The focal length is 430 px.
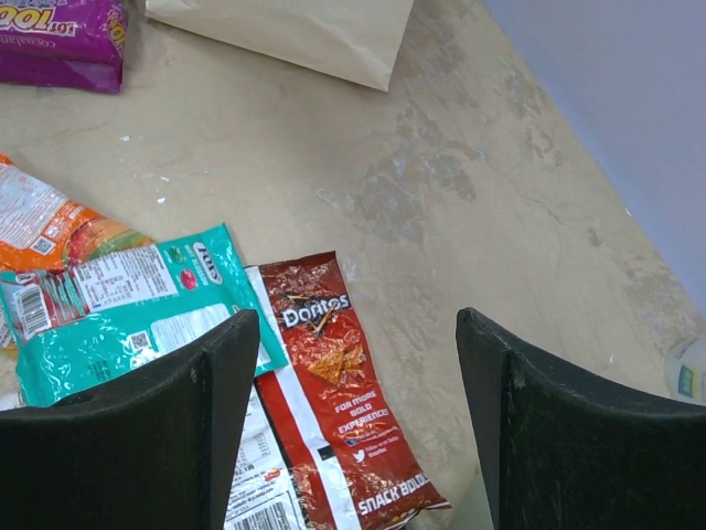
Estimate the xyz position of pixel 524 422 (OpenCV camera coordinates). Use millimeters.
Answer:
(34, 32, 90)

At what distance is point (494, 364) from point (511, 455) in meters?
0.021

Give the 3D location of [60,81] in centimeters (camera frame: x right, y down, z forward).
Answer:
(-27.5, -17.3, 39.2)

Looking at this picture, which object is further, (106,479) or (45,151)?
(45,151)

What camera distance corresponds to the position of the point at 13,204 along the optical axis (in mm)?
320

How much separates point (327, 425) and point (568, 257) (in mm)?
322

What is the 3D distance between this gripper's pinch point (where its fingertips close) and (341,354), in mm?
225

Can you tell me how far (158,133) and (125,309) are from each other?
193 mm

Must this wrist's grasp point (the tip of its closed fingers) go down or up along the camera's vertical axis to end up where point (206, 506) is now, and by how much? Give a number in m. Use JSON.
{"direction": "down", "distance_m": 0.039}

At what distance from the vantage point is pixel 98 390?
8.2 centimetres

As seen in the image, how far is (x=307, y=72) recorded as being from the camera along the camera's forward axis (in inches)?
18.48

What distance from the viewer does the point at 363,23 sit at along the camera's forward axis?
408mm

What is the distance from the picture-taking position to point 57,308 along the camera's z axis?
28.2 cm

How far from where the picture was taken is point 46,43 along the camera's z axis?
35.9 centimetres

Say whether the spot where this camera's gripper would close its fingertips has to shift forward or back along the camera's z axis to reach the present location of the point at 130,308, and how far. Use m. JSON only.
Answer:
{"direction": "forward", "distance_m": 0.154}

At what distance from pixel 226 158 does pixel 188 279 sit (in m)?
0.138

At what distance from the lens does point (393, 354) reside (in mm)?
394

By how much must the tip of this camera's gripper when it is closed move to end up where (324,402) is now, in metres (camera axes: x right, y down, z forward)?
(-0.027, 0.088, 0.190)

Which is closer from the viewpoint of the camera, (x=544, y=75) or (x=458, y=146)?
(x=458, y=146)

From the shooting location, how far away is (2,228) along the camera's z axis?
31.1 cm

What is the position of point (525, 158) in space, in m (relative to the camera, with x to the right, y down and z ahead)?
(0.193, -0.131, 0.504)

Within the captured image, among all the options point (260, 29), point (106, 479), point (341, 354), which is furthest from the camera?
point (260, 29)

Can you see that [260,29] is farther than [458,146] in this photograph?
No

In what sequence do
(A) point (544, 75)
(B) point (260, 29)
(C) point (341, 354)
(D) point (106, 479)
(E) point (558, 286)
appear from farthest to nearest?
(A) point (544, 75), (E) point (558, 286), (B) point (260, 29), (C) point (341, 354), (D) point (106, 479)

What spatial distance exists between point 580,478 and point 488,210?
1.398ft

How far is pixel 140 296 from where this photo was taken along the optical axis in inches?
12.28

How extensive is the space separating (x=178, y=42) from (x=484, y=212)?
368mm
